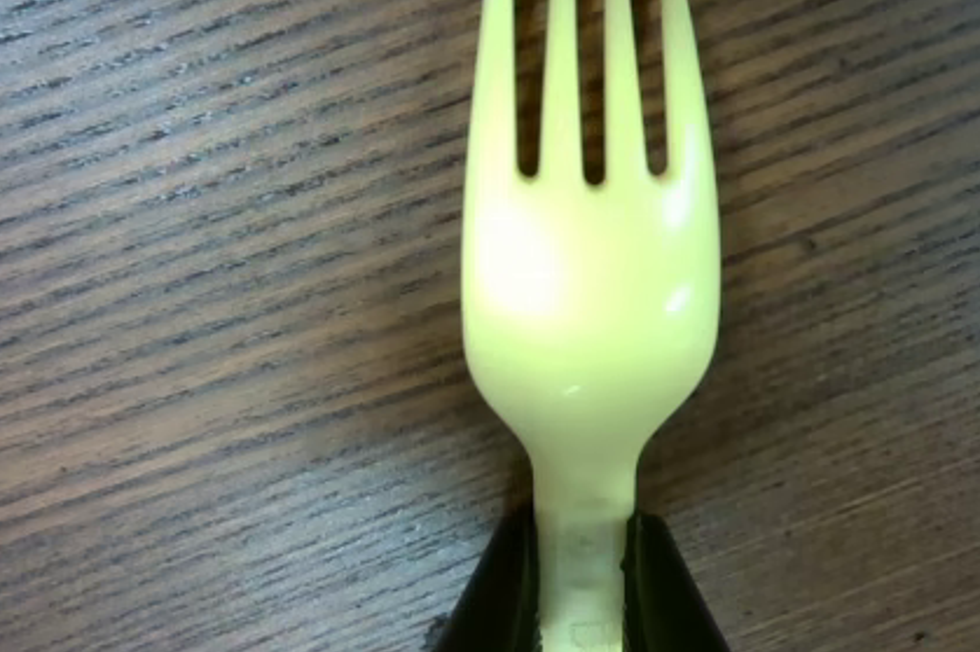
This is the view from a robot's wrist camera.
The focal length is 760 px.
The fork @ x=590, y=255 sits 4.1 cm from the gripper's fingertips.
